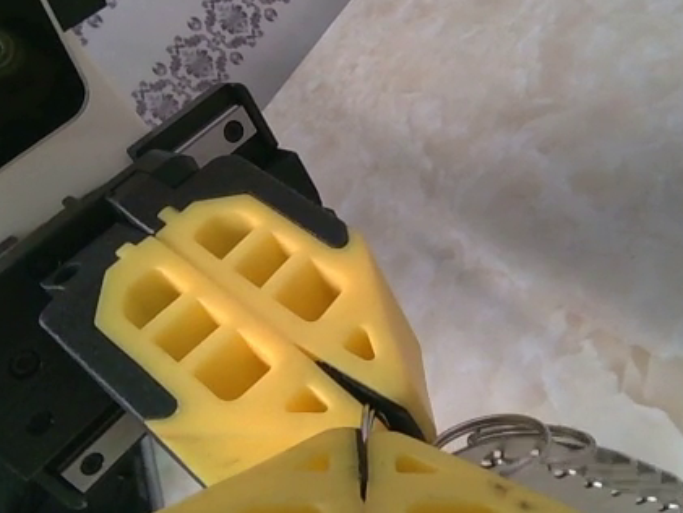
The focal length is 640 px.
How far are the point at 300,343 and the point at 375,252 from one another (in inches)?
12.36

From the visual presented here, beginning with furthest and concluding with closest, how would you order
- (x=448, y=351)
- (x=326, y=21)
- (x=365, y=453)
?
(x=326, y=21) > (x=448, y=351) > (x=365, y=453)

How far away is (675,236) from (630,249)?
0.81 inches

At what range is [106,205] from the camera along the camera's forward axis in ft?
0.468

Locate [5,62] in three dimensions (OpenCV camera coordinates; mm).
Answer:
(-62, -36, 117)

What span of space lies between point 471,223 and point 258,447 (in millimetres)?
286

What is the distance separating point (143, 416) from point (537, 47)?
372mm

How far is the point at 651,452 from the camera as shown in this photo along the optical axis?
242mm

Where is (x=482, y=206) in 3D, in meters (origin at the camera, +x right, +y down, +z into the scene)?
(0.083, -0.029, 0.370)

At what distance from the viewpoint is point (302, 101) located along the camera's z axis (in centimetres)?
61.4

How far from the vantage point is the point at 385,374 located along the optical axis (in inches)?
4.14

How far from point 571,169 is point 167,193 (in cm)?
25.7

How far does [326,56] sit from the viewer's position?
624mm

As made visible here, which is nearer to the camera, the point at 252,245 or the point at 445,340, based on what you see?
the point at 252,245

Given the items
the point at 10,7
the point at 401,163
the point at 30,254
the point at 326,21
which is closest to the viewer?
the point at 10,7

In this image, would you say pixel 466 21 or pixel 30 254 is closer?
pixel 30 254

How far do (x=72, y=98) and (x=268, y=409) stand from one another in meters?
0.078

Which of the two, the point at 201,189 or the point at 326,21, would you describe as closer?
the point at 201,189

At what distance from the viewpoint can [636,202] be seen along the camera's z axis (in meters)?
0.297

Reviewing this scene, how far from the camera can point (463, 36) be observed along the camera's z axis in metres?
0.470

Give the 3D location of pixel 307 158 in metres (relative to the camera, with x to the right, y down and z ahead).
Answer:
(-0.029, -0.085, 0.553)

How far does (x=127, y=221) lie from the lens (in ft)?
0.456

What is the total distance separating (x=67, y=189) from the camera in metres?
0.144
